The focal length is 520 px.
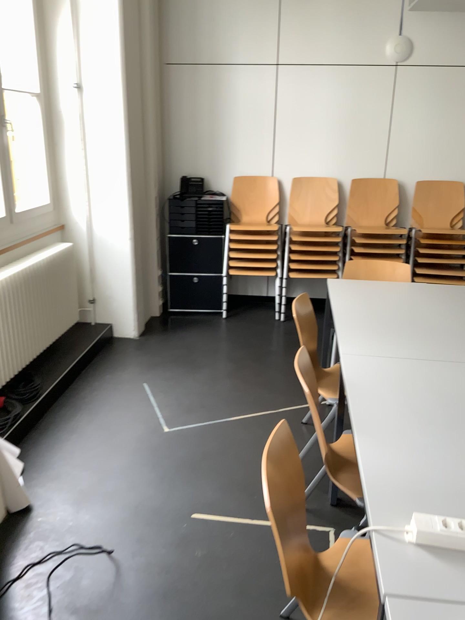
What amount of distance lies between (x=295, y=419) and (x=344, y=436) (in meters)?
0.96

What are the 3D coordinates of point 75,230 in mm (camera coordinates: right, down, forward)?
(-1190, -556, 3943)

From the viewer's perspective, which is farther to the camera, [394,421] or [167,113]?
[167,113]

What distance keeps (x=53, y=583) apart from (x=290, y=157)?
3.82 metres

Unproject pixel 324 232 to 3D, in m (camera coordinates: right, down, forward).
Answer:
(0.78, -0.59, 4.35)

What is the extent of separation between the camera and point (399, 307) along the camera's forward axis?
2740mm

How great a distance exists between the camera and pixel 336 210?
467 centimetres

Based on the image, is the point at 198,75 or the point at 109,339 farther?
the point at 198,75

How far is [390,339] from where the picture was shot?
7.59ft

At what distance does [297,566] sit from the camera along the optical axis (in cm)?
132

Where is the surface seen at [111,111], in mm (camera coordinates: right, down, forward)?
(-847, -1352, 3654)

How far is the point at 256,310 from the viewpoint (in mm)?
4832

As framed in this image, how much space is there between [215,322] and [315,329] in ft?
6.41

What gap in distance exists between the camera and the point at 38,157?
352 centimetres

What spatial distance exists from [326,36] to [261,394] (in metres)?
3.07

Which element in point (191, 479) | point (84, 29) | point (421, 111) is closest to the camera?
point (191, 479)

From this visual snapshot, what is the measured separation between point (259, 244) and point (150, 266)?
973 millimetres

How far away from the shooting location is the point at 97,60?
3.55 meters

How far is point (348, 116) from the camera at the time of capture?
4.52 m

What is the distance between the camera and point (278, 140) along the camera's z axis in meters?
4.63

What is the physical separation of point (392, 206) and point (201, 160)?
5.84ft

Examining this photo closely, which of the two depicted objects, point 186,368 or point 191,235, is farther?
point 191,235

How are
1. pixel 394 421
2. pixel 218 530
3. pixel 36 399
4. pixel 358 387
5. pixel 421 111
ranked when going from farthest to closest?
pixel 421 111 > pixel 36 399 > pixel 218 530 > pixel 358 387 > pixel 394 421
